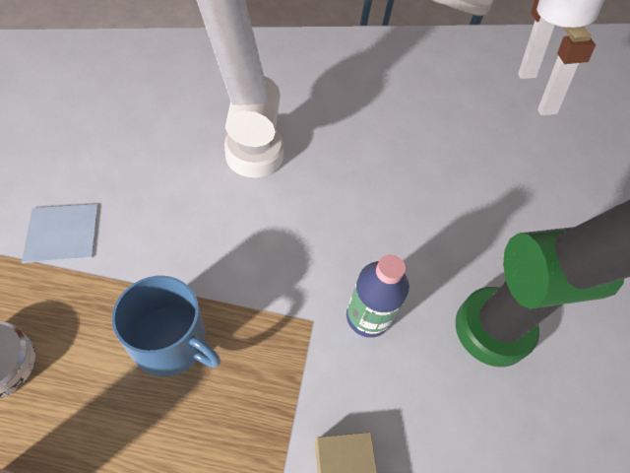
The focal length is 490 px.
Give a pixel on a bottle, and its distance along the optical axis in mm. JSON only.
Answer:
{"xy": [378, 297], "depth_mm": 551}

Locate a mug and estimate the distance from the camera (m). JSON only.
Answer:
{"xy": [160, 325], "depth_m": 0.615}

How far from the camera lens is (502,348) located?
60.8cm

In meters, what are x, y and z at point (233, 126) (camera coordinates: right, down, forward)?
(-0.112, -0.152, 0.674)

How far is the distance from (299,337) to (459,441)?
0.744 ft

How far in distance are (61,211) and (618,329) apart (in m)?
0.797

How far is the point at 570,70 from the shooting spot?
1.852ft

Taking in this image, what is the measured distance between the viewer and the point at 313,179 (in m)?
0.767

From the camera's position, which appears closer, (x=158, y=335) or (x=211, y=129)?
(x=158, y=335)

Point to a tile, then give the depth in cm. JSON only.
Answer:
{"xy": [60, 234], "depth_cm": 67.2}

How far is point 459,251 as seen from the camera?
721 millimetres

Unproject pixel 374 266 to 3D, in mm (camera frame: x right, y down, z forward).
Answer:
(68, 34, 560)

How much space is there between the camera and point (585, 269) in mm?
435

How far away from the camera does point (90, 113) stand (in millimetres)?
798

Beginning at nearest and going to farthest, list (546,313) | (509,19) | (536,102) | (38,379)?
(546,313) < (38,379) < (536,102) < (509,19)

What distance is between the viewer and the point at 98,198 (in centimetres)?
71.3

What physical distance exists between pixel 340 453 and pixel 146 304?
288 mm

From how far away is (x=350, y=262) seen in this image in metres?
0.694

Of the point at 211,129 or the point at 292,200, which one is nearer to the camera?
the point at 292,200

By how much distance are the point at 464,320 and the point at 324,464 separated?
249mm
